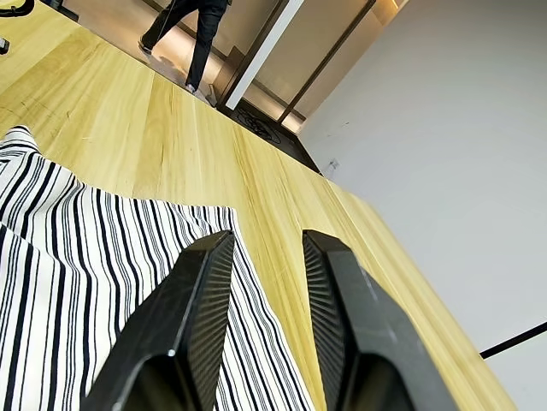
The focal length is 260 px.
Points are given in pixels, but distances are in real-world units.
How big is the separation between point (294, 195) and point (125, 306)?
430mm

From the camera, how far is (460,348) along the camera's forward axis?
0.592 metres

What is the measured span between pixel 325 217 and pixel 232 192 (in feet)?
0.881

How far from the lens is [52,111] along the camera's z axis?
0.289 meters

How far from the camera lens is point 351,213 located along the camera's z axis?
0.763 m

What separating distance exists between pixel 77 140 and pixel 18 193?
115mm

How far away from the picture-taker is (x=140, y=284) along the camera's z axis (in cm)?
22.0

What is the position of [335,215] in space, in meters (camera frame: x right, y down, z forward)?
(0.161, -0.012, 0.663)

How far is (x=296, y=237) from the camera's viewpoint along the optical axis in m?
0.454

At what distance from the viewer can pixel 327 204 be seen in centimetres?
68.8

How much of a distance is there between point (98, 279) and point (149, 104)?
0.341m

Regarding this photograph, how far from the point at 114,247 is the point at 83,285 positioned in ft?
0.148

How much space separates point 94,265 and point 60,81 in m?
0.277

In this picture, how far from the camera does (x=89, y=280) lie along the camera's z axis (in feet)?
0.640

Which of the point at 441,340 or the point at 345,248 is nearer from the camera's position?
the point at 345,248

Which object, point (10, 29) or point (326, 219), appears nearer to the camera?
point (10, 29)

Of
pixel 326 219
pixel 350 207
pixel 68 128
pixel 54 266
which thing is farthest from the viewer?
pixel 350 207

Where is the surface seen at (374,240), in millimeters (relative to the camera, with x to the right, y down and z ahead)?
(289, 56, 732)

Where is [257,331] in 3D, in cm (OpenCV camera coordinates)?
(-1.5, 11.5, 26.8)

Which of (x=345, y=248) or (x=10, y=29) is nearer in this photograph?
(x=345, y=248)

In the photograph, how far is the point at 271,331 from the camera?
0.278 meters

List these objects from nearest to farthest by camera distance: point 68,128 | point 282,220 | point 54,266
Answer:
point 54,266, point 68,128, point 282,220

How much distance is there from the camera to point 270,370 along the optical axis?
0.810 ft
